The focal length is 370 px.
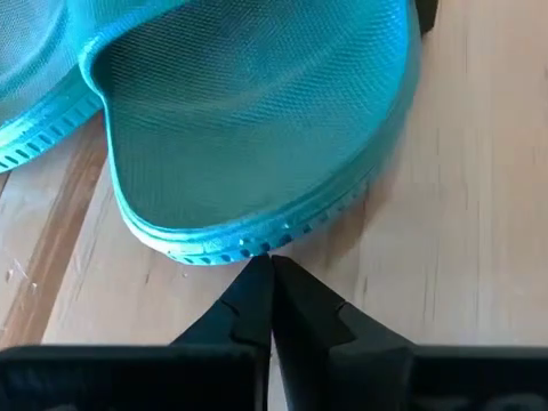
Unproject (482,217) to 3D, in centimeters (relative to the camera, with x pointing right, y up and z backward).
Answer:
(6.1, -0.4, -11.3)

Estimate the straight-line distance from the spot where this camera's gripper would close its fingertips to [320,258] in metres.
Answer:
0.01

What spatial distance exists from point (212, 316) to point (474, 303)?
0.251 feet

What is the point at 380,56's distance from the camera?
0.391ft

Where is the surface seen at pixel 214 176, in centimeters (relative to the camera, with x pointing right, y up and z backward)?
(-1.9, 0.9, -11.5)

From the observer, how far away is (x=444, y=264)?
110mm

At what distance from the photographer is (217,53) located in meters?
0.13

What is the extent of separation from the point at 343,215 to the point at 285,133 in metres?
0.03

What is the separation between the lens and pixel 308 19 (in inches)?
5.10

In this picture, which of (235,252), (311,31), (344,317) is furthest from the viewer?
(311,31)

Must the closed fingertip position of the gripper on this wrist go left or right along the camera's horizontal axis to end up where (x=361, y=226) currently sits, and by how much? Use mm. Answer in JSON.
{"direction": "right", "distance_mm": 26}

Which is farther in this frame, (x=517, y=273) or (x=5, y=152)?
(x=5, y=152)

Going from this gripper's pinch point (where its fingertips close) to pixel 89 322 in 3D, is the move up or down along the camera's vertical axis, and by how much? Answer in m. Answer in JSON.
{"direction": "down", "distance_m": 0.020}

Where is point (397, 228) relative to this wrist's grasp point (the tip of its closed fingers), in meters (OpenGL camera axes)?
(0.037, 0.013, -0.006)

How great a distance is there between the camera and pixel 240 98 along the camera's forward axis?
126 millimetres

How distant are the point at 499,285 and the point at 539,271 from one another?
0.036 ft

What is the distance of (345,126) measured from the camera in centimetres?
11.5

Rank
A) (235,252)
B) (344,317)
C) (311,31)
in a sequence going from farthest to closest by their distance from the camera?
(311,31), (235,252), (344,317)

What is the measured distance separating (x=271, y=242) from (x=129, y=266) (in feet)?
0.18

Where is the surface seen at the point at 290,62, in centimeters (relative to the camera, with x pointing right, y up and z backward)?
(0.5, 4.9, -12.7)

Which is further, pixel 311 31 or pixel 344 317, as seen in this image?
pixel 311 31

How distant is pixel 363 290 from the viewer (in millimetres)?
110

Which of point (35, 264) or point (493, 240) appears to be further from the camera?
point (35, 264)

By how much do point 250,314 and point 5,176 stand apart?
142 millimetres

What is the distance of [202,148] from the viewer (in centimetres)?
12.0

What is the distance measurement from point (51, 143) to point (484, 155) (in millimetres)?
152

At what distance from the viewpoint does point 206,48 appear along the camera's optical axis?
5.18 inches
